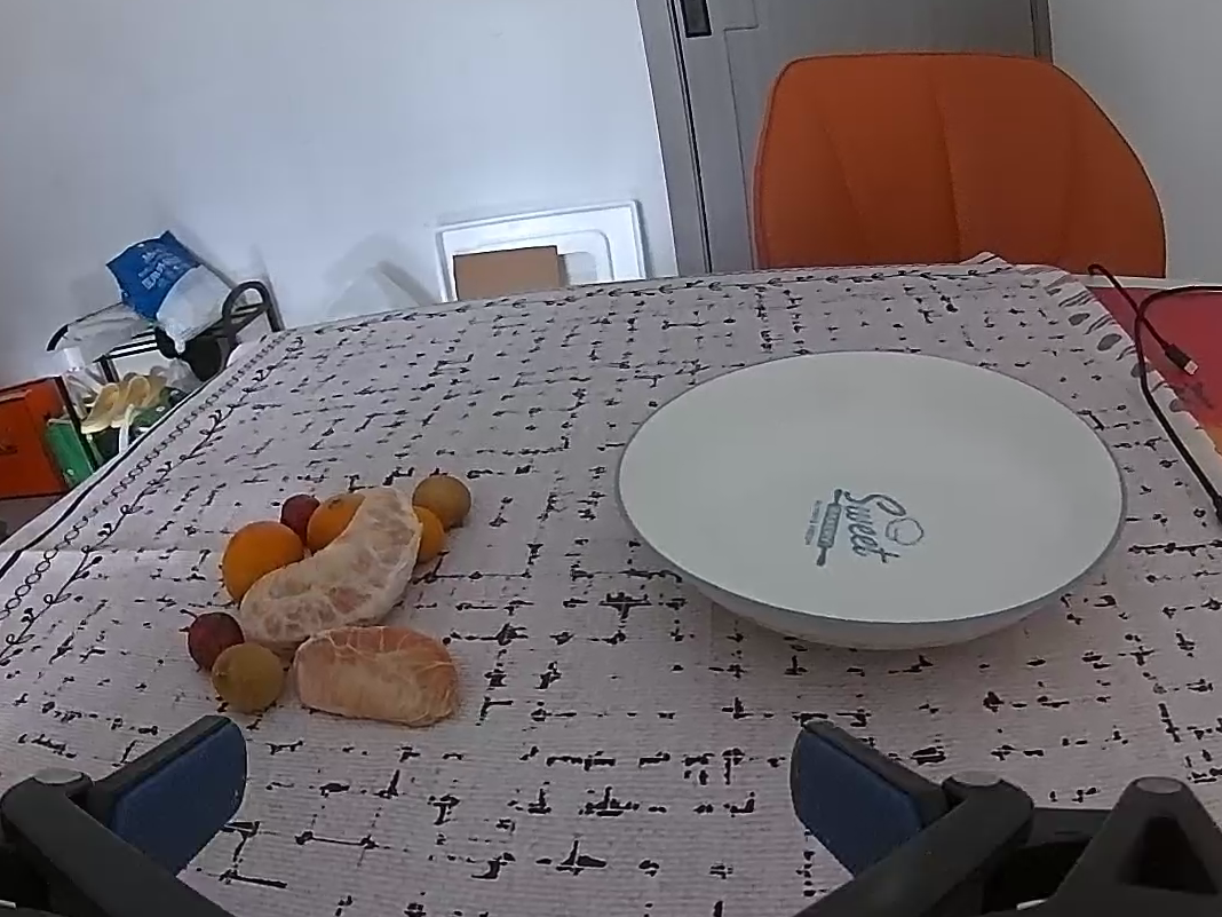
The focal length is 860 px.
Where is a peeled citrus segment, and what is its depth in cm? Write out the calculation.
Location: (347, 672)
Opposite edges: (370, 718), (384, 627)
Size in pixels = sqrt((384 - 370)^2 + (718 - 627)^2) = 92 px
Real size ≈ 3.4 cm
Depth = focal length * real size / size in pixels = 860 * 3.4 / 92 = 31.8 cm
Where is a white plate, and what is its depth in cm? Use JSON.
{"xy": [862, 502], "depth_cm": 34.5}
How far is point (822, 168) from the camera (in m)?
0.76
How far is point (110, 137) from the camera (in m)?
1.88
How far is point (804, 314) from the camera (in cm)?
52.8
